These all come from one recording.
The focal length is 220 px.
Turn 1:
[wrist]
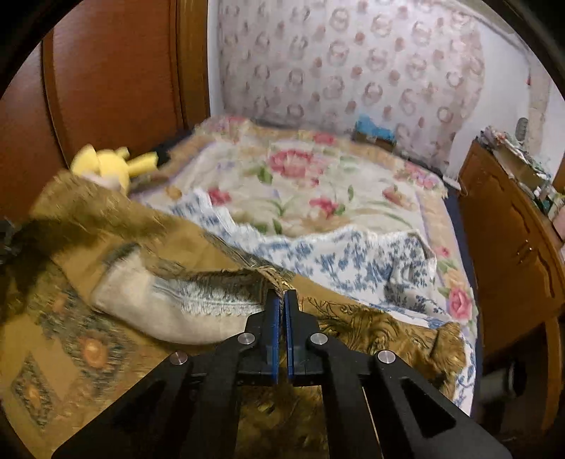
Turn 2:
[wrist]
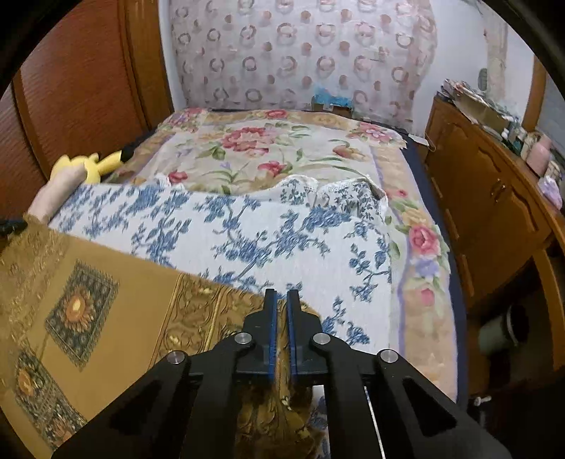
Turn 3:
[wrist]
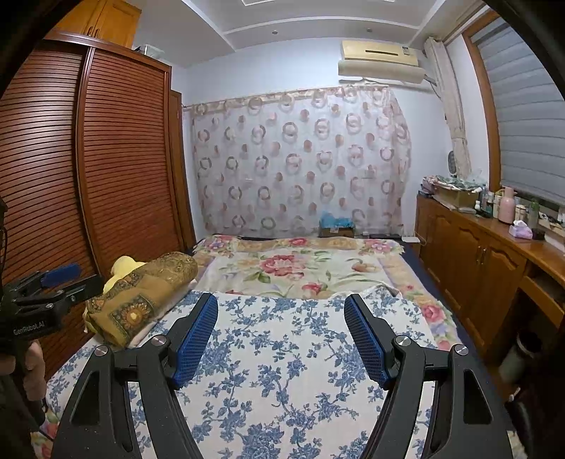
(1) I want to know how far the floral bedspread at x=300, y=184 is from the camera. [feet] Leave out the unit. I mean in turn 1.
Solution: 2.8
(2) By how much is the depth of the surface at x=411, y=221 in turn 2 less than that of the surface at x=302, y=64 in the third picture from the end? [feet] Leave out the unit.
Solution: 2.5
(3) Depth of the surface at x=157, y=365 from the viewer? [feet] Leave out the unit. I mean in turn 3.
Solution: 0.2
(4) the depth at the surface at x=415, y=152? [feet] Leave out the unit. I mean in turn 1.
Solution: 4.8
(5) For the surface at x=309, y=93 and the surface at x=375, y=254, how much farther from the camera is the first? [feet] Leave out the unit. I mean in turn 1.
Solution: 3.1
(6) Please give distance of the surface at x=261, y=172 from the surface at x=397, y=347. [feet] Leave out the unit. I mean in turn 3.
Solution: 7.2
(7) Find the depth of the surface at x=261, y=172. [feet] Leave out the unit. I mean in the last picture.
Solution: 6.9
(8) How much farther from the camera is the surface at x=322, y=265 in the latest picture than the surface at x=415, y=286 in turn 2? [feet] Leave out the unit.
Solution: 2.2
